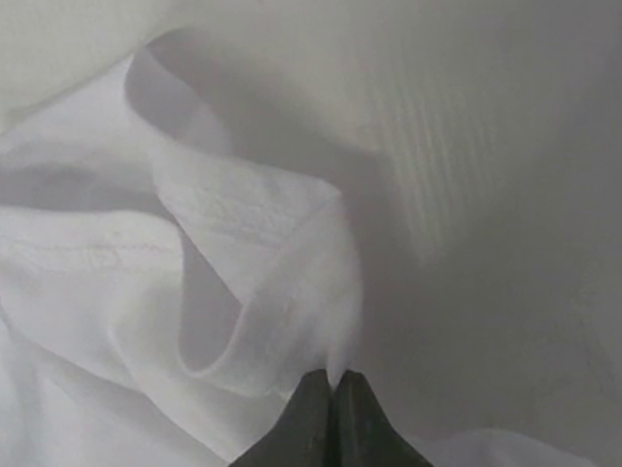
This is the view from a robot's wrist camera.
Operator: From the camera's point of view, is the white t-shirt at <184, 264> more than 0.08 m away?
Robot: Yes
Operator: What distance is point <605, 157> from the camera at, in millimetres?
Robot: About 125 mm
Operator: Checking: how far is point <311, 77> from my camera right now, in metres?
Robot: About 0.16 m
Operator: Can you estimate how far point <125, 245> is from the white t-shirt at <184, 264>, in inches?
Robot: About 1 in
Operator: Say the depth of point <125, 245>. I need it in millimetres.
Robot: About 186 mm
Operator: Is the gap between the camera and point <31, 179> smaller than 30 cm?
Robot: Yes
